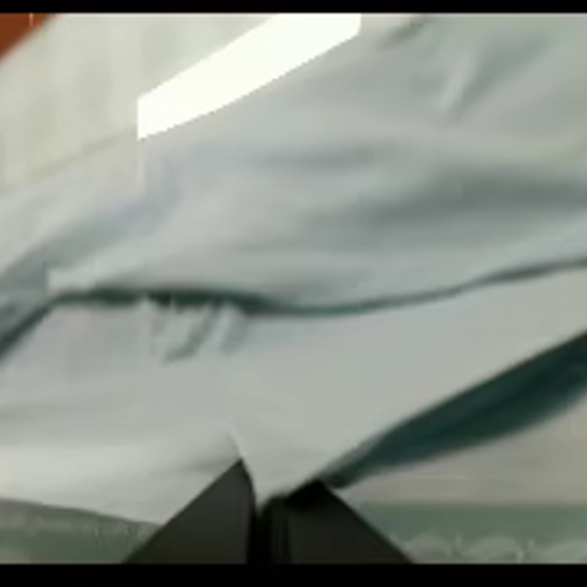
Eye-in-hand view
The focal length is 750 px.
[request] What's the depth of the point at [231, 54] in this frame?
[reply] It's 18.4 inches away.
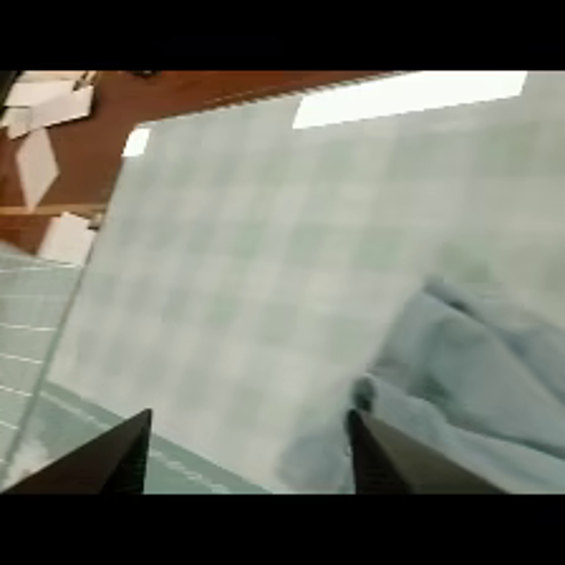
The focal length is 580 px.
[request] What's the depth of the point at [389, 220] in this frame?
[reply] It's 17.5 inches away.
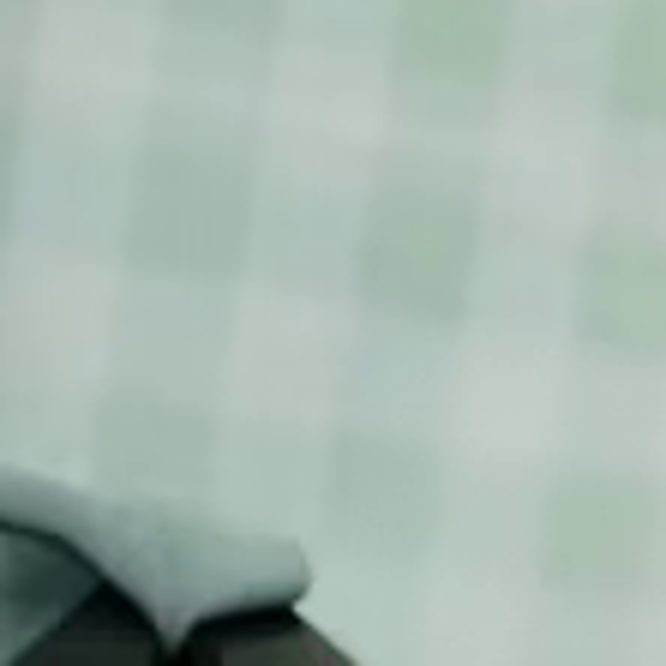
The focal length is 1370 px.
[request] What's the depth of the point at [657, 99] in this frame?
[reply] It's 19.7 inches away.
